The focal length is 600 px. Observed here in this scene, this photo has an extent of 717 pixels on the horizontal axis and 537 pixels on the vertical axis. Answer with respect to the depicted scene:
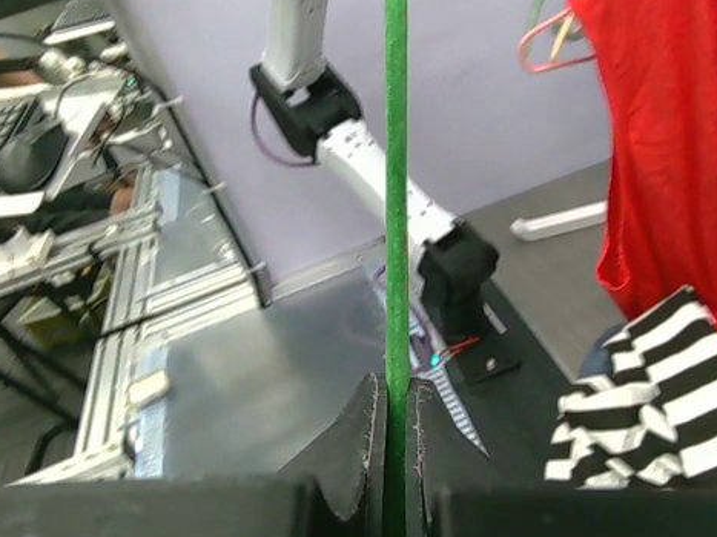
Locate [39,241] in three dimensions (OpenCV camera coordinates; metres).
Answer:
(-0.700, -0.057, 1.389)

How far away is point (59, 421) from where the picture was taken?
2.208 metres

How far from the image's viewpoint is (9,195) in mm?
656

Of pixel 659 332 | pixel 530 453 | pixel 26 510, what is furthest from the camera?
pixel 530 453

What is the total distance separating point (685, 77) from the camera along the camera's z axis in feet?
1.396

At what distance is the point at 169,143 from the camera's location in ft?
2.868

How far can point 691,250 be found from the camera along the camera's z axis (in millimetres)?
518

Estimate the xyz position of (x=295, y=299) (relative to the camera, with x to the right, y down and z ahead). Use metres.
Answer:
(-0.099, 0.051, 0.974)

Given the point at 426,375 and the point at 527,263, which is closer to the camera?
the point at 426,375

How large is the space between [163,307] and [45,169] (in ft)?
1.526

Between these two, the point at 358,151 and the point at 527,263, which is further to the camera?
the point at 527,263

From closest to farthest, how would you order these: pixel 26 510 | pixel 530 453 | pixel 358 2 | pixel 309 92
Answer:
pixel 26 510
pixel 530 453
pixel 309 92
pixel 358 2

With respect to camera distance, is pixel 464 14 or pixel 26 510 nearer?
pixel 26 510

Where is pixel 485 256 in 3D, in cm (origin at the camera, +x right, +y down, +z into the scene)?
(15.0, -1.3, 69.7)

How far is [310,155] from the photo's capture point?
764mm

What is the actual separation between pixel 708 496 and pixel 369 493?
0.148 feet

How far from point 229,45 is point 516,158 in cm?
48.3

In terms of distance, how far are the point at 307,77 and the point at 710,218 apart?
1.573 feet

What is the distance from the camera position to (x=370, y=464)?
84 millimetres

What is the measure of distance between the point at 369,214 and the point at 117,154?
1.253 feet

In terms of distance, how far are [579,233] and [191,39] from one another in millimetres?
606

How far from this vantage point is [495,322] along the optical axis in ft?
2.569

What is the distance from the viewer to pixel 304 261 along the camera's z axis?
1.027m
